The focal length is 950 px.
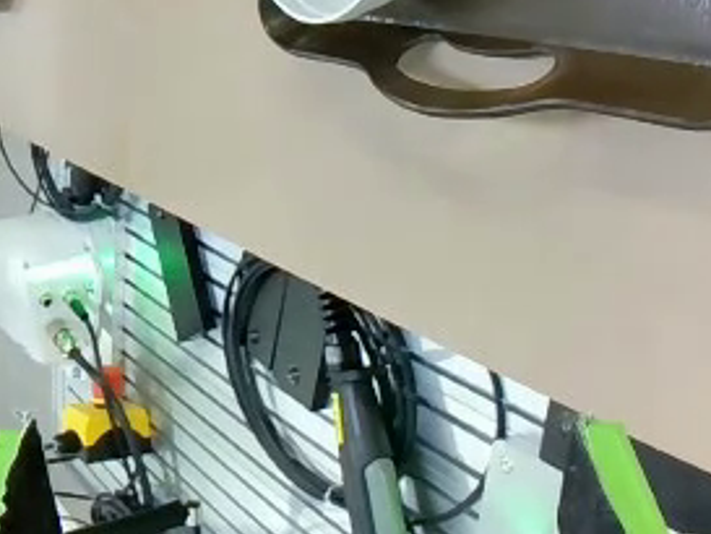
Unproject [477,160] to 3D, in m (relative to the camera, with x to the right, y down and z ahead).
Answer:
(0.053, -0.045, 0.402)

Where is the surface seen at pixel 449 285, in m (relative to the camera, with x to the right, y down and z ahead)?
(0.043, 0.009, 0.428)

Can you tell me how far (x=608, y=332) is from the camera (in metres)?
0.359

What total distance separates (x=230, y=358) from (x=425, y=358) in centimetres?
23.3

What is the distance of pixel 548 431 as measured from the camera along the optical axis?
56.6cm

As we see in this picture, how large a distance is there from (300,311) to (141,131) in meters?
0.194

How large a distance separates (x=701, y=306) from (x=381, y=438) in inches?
14.88

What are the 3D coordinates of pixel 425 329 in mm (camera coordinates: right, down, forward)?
(33, 30, 443)

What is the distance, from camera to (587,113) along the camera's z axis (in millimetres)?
318

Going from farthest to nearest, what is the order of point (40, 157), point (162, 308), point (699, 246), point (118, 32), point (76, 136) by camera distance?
point (40, 157) > point (162, 308) > point (76, 136) > point (118, 32) > point (699, 246)

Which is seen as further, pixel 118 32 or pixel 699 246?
pixel 118 32

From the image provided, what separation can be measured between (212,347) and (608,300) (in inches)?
23.79

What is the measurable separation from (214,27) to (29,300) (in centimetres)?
59.7

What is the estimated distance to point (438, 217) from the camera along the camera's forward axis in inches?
16.78

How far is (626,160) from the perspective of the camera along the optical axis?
342 mm

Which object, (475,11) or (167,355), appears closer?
(475,11)

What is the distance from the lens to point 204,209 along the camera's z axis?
59.9 centimetres

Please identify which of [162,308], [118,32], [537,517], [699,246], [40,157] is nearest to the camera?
[699,246]

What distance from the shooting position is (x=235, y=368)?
0.842 m

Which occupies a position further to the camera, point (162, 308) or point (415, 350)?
point (162, 308)

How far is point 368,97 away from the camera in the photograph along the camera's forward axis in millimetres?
454

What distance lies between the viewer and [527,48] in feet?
1.203

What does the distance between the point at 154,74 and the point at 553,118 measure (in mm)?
354
